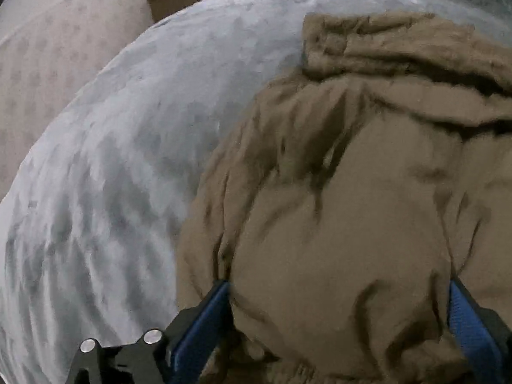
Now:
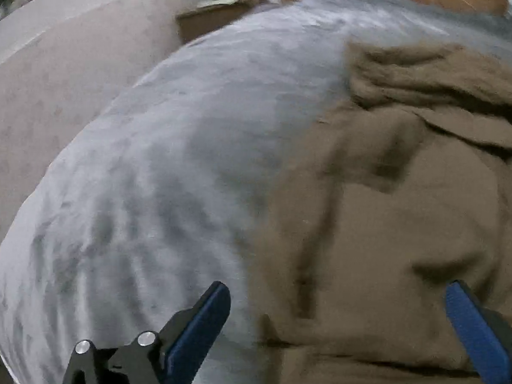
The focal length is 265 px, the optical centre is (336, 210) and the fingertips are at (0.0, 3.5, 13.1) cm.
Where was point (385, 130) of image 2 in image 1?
[320, 104]
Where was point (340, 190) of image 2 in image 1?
[265, 174]
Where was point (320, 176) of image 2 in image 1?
[245, 158]
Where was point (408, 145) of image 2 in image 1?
[346, 122]
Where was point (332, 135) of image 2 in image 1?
[266, 112]
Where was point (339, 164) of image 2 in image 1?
[266, 145]
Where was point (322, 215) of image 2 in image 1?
[245, 203]
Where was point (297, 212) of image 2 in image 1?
[219, 200]
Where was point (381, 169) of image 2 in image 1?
[314, 149]
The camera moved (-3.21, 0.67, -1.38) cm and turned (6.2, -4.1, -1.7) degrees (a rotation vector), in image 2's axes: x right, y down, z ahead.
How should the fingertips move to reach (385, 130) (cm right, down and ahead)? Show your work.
In image 1: (320, 104)
Lens distortion: too large to triangulate
Depth by eye ~ 19.5 cm
Right of the camera ~ 3.8 cm
Down from the camera ~ -6.2 cm
From the fingertips = (right, down, depth) - fingertips = (3.8, -6.2, 19.5) - (0.0, 3.5, 13.1) = (3.8, -9.7, 6.4) cm
Between the fingers? no
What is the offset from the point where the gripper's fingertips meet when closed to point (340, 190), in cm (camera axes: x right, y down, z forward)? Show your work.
In image 1: (265, 174)
Lens distortion: small
Without the rotation = (265, 174) rotated by (-6.2, 4.1, 1.7) degrees = (286, 201)
Shift in x = 286 - 340 = -54 px
Pixels from centre = 286 - 336 = -50 px
Depth = (focal length * move right - pixels from centre * move ahead) / shift = (265 * (-3.21) - (-50) * (-1.38)) / (-54) = (-850.65 - 69) / (-54) = -919.65 / (-54) = 17.0 cm
Right of the camera = (x - centre x) * depth / focal length = (340 - 336) * 17.0 / 265 = 0.3 cm
Down from the camera = (y - centre y) * depth / focal length = (190 - 210) * 17.0 / 265 = -1.3 cm
From the fingertips = (right, down, depth) - fingertips = (0.3, -1.3, 17.0) - (0.0, 3.5, 13.1) = (0.3, -4.8, 3.9) cm
Between the fingers? no
